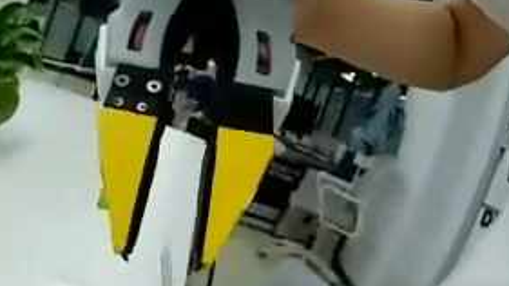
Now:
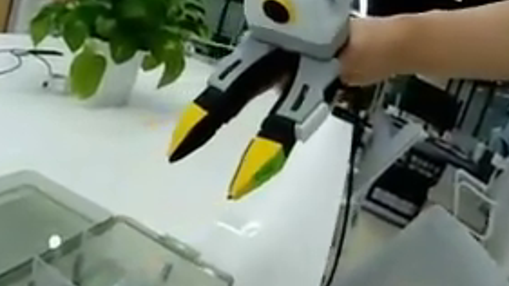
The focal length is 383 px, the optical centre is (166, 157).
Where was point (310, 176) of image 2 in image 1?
[159, 209]
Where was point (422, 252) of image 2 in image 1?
out of view
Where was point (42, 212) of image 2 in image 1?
out of view
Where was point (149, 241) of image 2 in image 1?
out of view
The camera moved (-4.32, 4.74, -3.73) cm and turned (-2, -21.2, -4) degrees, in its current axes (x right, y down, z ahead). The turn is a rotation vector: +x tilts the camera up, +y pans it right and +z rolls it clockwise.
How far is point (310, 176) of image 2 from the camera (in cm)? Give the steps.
Same point in image 1: (159, 209)
Lens distortion: too large to triangulate
Estimated depth ≈ 74.4 cm
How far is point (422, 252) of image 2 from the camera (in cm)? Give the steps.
Same point in image 1: out of view, so can't triangulate
Estimated depth ≈ 27.3 cm
